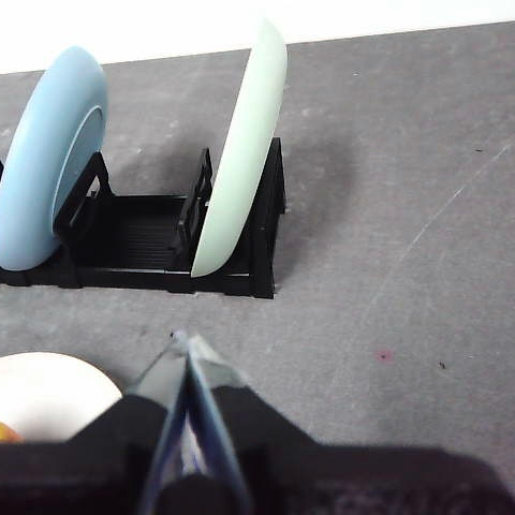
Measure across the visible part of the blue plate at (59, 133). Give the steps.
True size ≈ 18.1 cm
Edge pixels: (2, 266), (93, 58)
Size in pixels = √((93 − 2)² + (266 − 58)²) = 227 px
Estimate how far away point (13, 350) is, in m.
0.415
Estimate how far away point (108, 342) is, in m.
0.401
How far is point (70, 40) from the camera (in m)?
0.803
